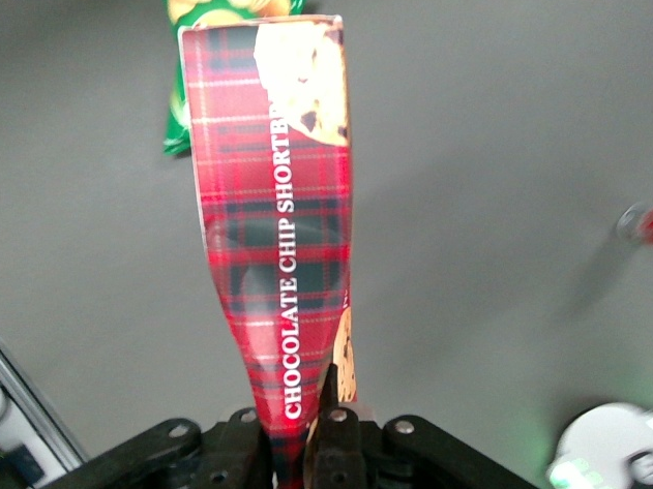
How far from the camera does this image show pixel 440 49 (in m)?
0.514

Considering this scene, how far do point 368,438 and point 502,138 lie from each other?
0.515 metres

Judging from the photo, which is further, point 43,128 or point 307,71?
point 43,128

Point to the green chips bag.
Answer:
(231, 10)

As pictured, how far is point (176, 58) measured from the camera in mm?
511

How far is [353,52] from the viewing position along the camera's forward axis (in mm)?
513

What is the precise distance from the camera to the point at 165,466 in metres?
0.100

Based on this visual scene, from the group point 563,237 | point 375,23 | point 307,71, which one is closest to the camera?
point 307,71

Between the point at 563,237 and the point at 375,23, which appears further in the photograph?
the point at 563,237

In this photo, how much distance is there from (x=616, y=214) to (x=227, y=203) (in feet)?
2.048

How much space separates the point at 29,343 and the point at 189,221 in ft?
0.952

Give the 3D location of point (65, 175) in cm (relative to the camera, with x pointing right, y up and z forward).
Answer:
(-34.3, 9.1, 52.9)

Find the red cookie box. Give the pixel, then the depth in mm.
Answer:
(275, 204), 91 mm

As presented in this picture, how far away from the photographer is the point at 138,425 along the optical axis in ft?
1.912

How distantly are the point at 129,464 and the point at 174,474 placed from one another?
1.4cm

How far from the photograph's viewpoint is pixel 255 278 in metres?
0.094

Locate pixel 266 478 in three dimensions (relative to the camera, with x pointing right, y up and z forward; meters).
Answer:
(-0.017, -0.065, 0.110)

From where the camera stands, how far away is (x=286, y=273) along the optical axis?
94 millimetres

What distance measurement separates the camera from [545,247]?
554 mm
